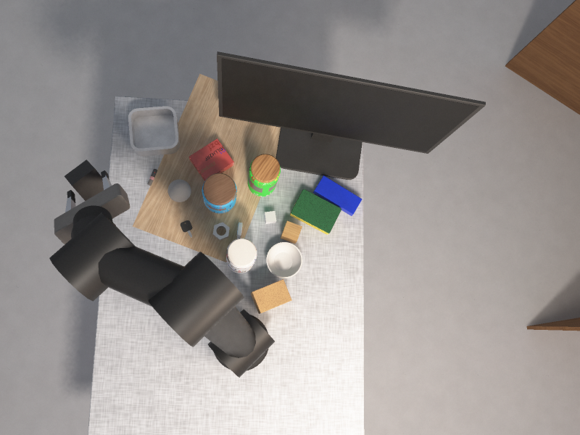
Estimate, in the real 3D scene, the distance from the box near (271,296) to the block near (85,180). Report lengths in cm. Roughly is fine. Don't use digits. Forty-nine centimetres
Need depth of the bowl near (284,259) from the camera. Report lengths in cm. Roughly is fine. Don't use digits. One hundred forty-four centimetres
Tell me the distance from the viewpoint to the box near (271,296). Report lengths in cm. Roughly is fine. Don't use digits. One hundred thirty-four centimetres
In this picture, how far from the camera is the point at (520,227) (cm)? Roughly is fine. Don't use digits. Two hundred fifty centimetres
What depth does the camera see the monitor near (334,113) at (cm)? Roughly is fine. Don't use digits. One hundred twenty-eight centimetres
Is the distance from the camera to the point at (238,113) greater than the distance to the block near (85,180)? Yep
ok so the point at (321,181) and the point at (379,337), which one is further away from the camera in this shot The point at (379,337)
